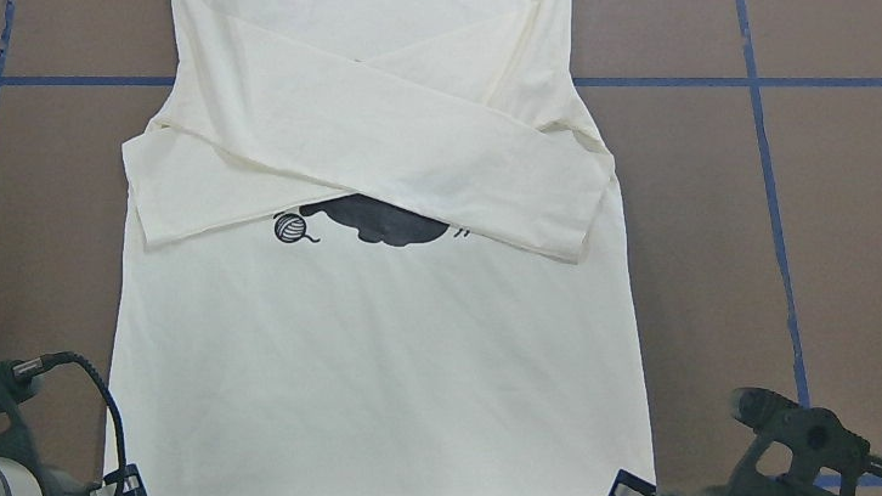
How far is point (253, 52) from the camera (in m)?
0.904
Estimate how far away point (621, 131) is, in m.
0.884
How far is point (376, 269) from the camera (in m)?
0.825
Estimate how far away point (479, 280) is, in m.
0.822
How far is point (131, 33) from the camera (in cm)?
92.4
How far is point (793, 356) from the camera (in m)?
0.800
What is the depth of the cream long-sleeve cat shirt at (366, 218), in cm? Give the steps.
Actual span ≈ 46.4 cm
Edges: (130, 225), (602, 212)
Span in pixels = √((602 − 130)² + (225 − 212)²) = 472 px
Focal length ≈ 850 px
Depth = focal length × actual span / span in pixels = 850 × 46.4 / 472 = 83.6 cm
